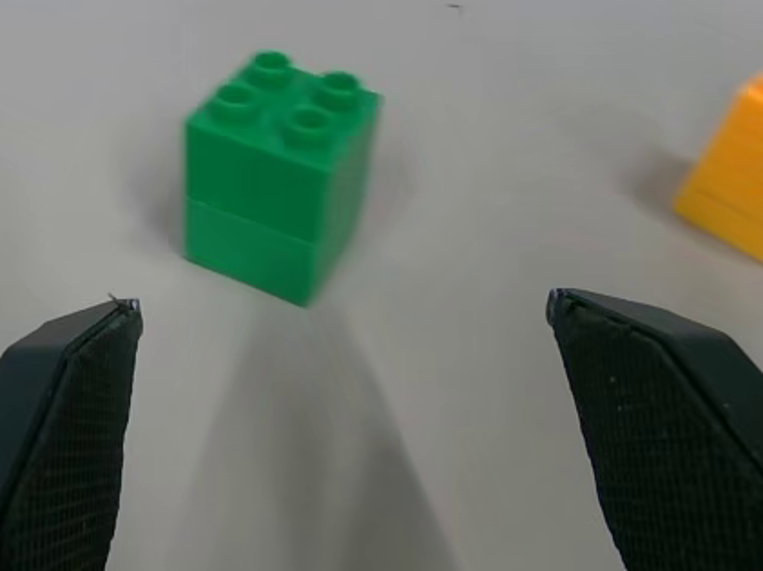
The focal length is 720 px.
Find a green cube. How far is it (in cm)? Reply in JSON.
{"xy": [281, 173], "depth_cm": 13.7}
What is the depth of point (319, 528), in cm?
12.2
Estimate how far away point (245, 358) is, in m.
0.149
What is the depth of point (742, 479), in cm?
6.1
